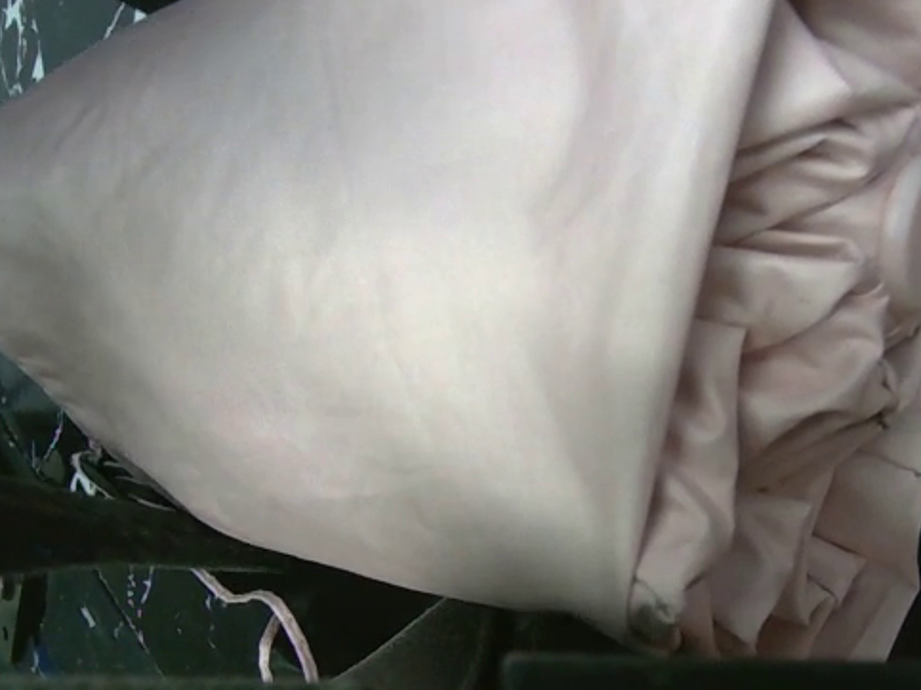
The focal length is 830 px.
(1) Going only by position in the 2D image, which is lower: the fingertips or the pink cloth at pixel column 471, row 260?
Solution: The fingertips
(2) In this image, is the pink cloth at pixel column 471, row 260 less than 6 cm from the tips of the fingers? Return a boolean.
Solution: False
